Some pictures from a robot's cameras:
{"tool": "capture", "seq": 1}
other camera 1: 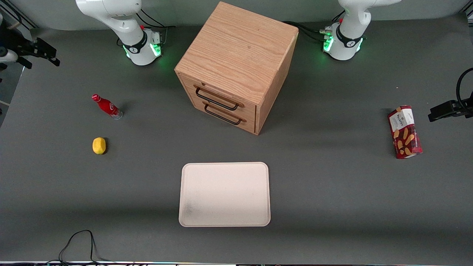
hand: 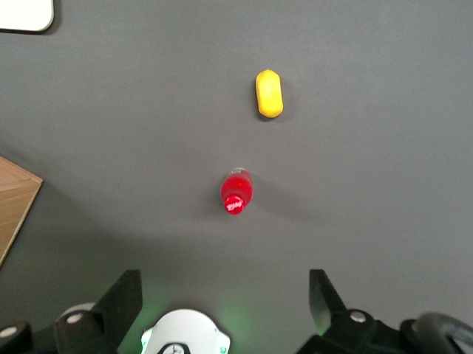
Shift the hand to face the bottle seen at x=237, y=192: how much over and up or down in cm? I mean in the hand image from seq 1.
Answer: right: 0.5 cm, up: 0.2 cm
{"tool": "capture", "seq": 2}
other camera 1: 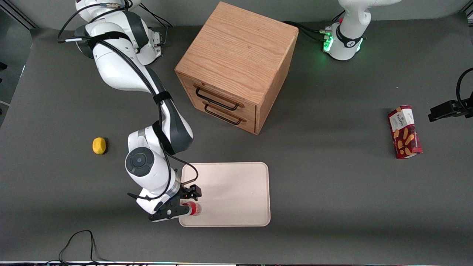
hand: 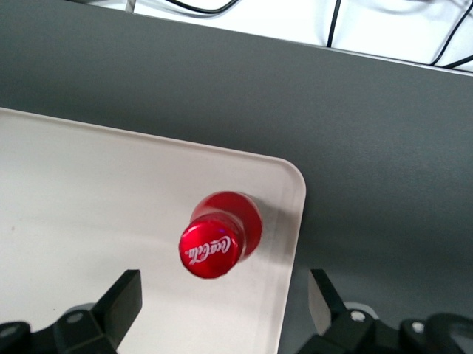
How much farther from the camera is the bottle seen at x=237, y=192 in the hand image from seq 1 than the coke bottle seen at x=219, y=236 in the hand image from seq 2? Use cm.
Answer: 27.3 cm
